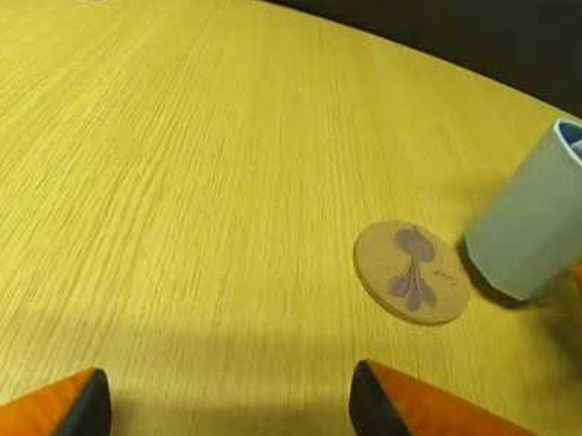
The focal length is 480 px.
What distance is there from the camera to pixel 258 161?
32.0cm

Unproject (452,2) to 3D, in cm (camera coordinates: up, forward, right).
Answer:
(32.5, 54.8, 23.1)

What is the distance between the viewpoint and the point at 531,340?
0.280m

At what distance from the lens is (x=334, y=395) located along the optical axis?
8.30 inches

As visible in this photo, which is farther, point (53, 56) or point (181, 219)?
point (53, 56)

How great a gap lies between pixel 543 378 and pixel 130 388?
0.249 metres

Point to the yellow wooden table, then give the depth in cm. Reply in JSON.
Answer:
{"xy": [31, 232], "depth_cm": 21.4}

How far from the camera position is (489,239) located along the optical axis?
0.283m

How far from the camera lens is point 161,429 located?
170mm

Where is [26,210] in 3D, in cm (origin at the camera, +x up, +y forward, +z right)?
(0.2, 22.2, -14.1)

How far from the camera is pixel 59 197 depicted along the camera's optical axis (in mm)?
237

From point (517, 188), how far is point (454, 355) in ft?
0.386

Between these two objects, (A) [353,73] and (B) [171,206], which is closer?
(B) [171,206]

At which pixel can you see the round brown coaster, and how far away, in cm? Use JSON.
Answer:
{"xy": [412, 271], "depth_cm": 28.8}

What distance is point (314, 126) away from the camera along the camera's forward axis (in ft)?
1.229

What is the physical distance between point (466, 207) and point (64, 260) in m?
0.304

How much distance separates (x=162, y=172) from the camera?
0.916 ft

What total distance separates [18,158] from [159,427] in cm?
19.2

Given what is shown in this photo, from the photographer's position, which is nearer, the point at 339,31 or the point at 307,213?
the point at 307,213

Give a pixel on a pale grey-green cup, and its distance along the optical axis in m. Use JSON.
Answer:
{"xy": [553, 215], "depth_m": 0.237}
